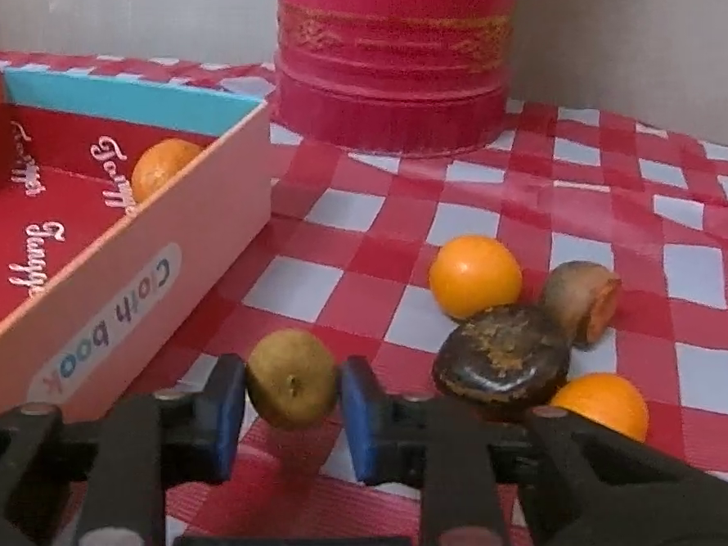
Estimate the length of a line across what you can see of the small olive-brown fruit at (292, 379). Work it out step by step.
Real span: about 2.2 cm
Opposite edges: (292, 328), (292, 429)
Span in pixels = 429 - 328 = 101 px
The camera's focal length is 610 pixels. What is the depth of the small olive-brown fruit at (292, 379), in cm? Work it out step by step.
Distance from the camera = focal length * real span / span in pixels = 610 * 2.2 / 101 = 13.3 cm
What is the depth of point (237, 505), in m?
0.16
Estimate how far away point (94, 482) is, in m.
0.07
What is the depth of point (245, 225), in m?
0.25
